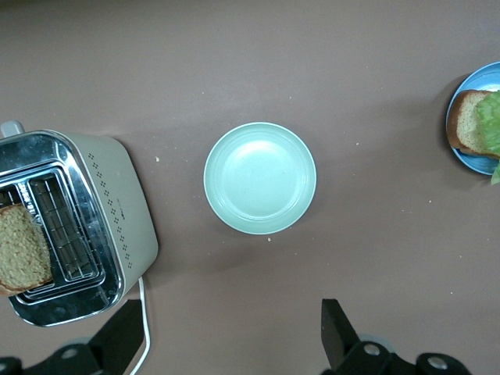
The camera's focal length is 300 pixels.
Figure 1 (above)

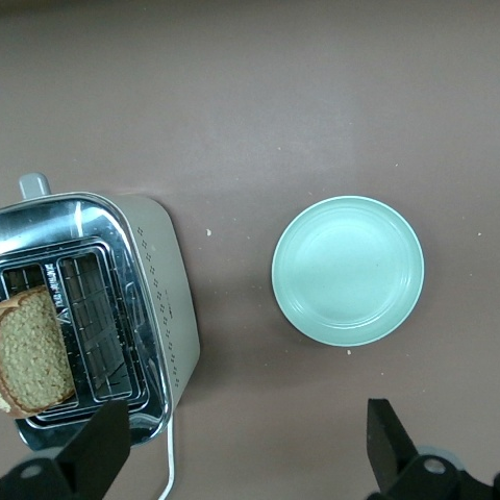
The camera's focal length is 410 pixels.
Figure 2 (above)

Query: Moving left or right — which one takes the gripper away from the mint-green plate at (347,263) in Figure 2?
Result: left
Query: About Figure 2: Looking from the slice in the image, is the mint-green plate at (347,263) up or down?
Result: up
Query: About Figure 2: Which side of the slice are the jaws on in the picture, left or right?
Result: right
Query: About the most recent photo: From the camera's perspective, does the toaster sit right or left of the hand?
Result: left
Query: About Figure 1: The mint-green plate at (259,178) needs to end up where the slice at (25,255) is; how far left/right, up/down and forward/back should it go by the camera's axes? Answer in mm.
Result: 299mm to the left, then 103mm down, then 175mm back
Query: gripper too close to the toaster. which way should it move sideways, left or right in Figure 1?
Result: right
